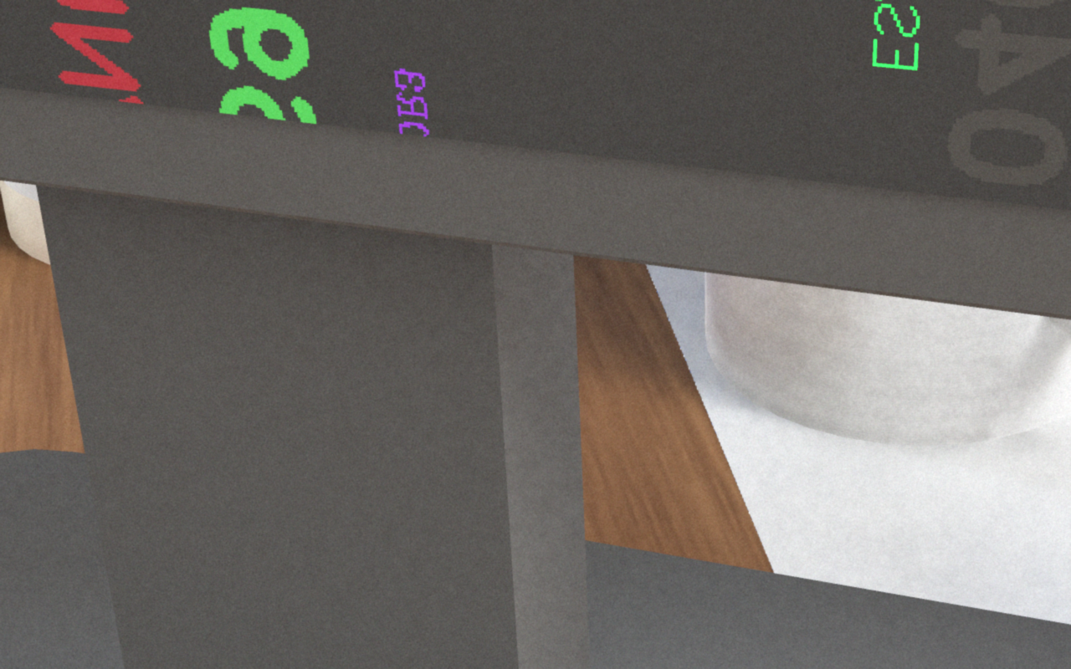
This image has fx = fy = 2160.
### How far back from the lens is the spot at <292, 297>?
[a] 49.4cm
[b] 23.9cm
b

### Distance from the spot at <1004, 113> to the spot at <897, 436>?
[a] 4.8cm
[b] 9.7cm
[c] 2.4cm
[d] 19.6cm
d

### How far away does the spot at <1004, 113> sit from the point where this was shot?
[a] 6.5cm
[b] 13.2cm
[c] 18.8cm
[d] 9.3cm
c

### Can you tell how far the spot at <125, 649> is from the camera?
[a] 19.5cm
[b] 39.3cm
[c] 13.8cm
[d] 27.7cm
d

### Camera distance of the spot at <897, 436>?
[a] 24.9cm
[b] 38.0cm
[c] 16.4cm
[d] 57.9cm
b

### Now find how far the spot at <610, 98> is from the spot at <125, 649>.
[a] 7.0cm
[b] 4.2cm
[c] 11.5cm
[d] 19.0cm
c

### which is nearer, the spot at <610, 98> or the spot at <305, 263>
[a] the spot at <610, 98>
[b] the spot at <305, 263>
a

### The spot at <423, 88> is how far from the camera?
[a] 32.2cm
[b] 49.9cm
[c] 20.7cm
c

